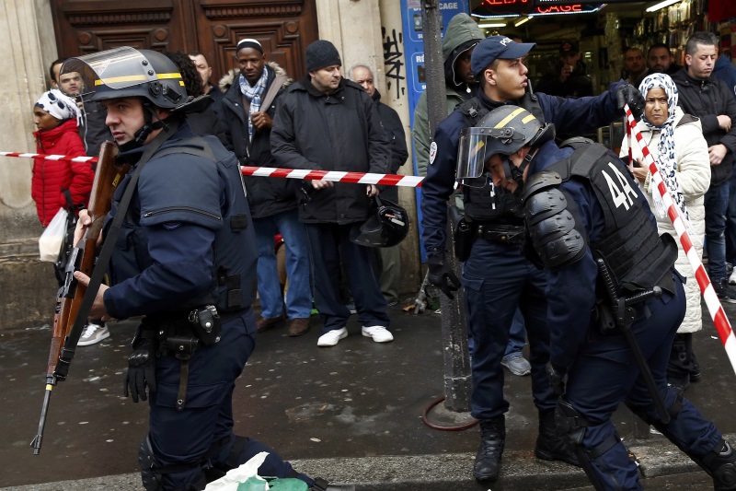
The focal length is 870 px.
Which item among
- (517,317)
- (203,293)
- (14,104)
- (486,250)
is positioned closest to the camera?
(203,293)

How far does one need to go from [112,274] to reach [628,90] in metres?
2.48

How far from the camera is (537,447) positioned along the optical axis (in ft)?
14.5

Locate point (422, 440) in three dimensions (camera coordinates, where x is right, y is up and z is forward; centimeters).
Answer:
(30, -106, 473)

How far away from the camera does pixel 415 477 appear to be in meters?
4.27

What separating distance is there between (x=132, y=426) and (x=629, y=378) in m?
3.07

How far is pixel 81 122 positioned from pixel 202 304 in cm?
394

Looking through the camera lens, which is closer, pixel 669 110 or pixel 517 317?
pixel 669 110

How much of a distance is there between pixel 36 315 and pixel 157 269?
4.83m

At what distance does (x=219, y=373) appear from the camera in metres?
3.38

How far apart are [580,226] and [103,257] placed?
1767mm

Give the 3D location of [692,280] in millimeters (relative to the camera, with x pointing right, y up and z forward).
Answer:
(1890, -204, 5062)

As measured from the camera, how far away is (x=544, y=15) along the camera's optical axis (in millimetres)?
8875

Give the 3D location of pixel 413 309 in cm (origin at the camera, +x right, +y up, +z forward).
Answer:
(38, -54, 729)

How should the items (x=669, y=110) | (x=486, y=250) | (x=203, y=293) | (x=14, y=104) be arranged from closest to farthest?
(x=203, y=293)
(x=486, y=250)
(x=669, y=110)
(x=14, y=104)

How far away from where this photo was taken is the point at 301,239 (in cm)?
693

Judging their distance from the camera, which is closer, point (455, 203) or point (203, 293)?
point (203, 293)

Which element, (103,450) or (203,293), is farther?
(103,450)

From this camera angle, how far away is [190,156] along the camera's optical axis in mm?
3240

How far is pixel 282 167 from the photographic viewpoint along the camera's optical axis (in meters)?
6.38

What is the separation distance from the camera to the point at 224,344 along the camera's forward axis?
3.38 meters

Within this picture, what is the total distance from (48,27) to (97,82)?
4753 mm

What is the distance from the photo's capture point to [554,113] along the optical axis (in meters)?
4.39
